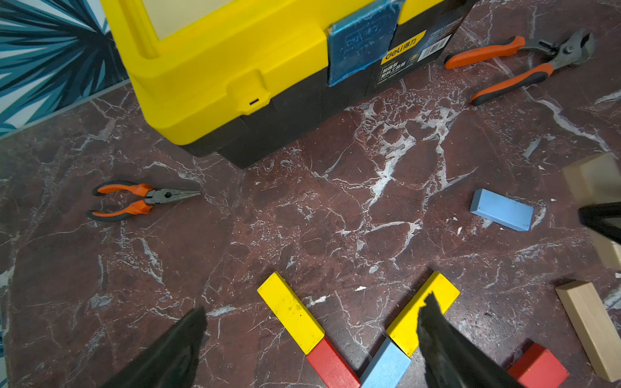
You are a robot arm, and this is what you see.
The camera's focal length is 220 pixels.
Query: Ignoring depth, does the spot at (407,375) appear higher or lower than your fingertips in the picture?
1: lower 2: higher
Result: 1: lower
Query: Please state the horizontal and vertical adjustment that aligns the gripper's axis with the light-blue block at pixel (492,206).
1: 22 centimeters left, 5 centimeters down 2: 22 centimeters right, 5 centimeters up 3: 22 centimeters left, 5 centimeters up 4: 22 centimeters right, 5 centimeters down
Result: 4: 22 centimeters right, 5 centimeters down
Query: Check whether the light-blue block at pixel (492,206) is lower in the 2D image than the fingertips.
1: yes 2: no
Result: 2: no
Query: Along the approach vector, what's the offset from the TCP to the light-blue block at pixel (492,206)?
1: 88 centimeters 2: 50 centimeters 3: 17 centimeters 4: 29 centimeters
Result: 3: 17 centimeters
